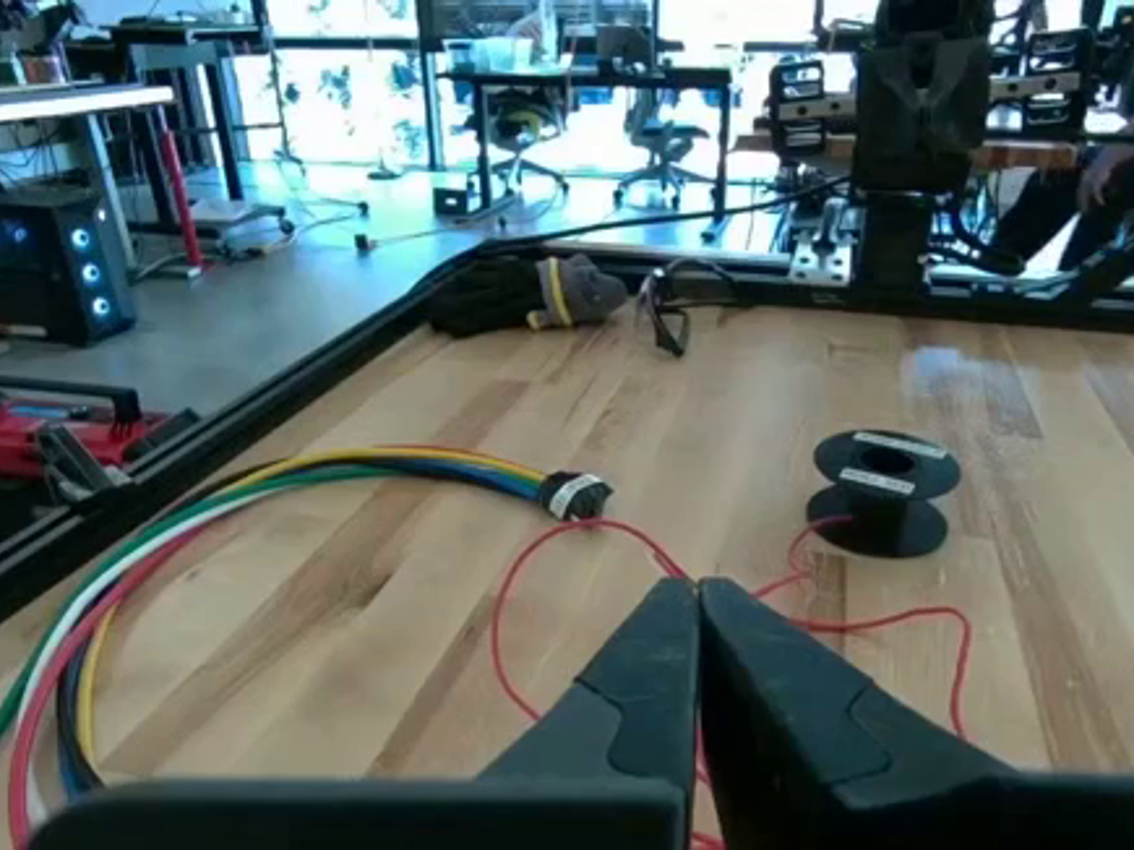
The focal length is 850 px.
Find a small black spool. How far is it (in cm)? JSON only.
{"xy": [887, 468], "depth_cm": 39.4}
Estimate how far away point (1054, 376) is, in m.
0.59
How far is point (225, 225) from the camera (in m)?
4.38
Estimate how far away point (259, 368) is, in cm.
294.6
